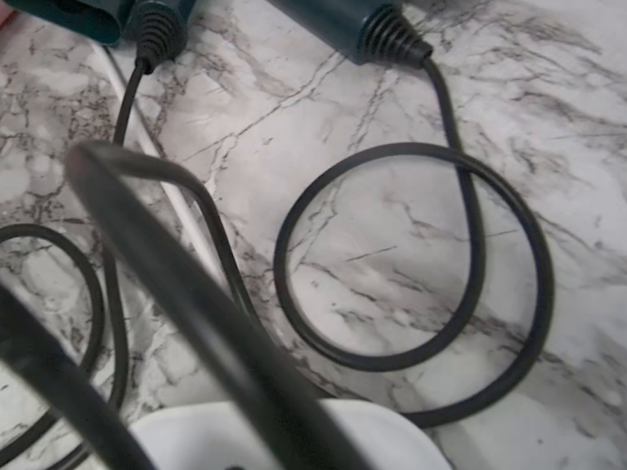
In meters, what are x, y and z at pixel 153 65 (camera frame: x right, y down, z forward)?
(-0.086, -0.085, 0.219)

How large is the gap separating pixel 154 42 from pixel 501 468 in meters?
0.224

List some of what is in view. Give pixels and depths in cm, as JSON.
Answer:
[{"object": "counter", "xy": [589, 217], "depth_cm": 21.2}]

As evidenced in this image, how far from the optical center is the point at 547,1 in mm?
293

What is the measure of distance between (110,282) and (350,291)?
0.096 m

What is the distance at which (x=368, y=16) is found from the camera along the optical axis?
227 millimetres

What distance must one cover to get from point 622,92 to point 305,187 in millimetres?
160

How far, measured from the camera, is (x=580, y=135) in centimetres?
23.7

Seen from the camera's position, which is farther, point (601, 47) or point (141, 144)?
point (601, 47)

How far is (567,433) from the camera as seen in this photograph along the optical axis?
0.162 metres

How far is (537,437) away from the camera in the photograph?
6.29 inches

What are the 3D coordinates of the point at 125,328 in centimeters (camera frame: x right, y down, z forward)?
(-7.1, 3.3, 15.0)

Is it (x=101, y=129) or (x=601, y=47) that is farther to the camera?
(x=601, y=47)

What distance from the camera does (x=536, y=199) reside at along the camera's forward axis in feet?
0.701

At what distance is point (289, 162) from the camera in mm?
208

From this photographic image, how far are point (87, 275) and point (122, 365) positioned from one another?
0.041m

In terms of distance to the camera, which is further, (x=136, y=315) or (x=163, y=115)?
(x=163, y=115)

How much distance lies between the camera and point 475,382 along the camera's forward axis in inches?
6.54
